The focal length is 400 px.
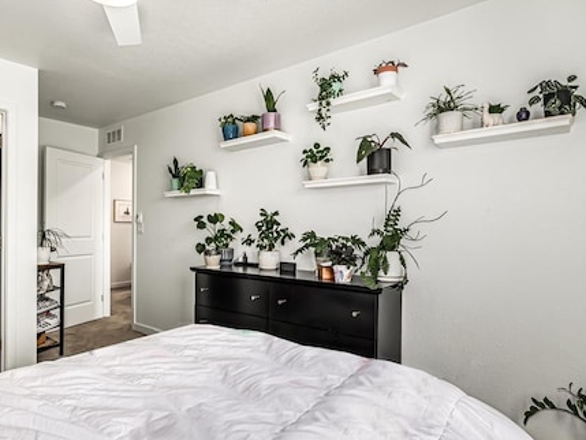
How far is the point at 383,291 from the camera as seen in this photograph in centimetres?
234

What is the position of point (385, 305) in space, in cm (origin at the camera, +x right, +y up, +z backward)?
(55, -51, -239)

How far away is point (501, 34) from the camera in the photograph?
231cm

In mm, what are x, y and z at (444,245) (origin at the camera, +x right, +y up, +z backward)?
(909, -154, -2456)

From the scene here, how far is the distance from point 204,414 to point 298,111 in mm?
2488

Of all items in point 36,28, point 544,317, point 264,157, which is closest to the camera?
point 544,317

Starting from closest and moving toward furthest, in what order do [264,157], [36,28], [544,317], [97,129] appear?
[544,317], [36,28], [264,157], [97,129]

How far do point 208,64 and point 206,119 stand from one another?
0.75m

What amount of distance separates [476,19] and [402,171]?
94 cm

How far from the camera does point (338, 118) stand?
2925mm

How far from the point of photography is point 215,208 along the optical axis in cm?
376

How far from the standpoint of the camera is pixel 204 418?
1.08 meters

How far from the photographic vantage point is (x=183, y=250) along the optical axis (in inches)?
158

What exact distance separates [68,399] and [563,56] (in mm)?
2654

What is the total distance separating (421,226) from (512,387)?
1009 millimetres

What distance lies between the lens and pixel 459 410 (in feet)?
3.69

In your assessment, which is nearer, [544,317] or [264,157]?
[544,317]

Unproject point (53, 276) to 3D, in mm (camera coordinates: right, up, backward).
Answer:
(-2469, -586, -4025)

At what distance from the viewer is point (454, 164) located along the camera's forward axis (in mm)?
2428

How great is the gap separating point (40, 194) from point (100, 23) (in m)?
2.74

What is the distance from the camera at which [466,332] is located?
7.78ft

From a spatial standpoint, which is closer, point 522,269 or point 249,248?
point 522,269
